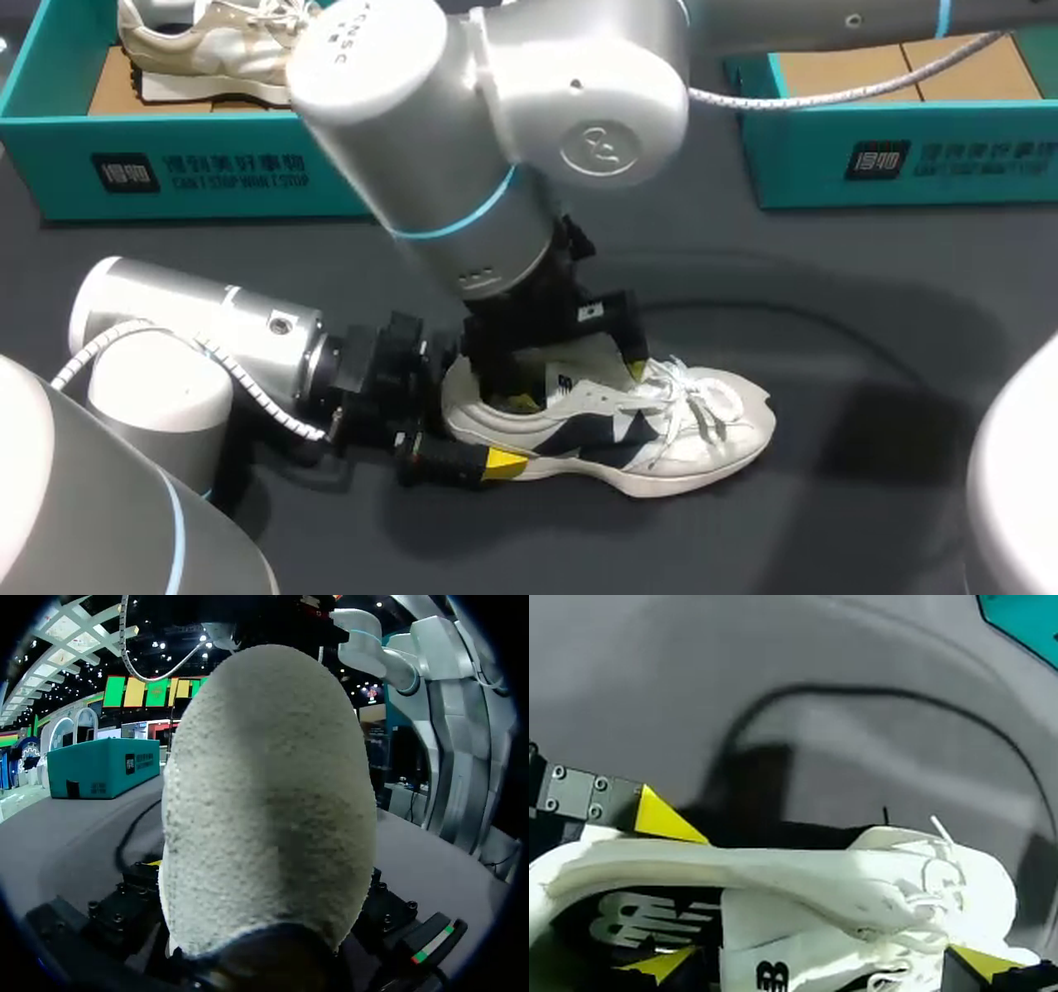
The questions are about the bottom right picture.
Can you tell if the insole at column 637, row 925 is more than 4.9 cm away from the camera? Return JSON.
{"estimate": true}

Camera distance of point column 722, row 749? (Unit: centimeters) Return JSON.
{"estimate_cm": 19.1}

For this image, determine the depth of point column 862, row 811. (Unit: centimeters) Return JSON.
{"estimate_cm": 21.3}

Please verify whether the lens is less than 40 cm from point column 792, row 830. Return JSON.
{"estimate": true}

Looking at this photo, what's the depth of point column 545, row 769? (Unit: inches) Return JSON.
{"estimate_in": 4.4}

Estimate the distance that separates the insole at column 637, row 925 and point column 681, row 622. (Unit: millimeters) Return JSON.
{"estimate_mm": 181}

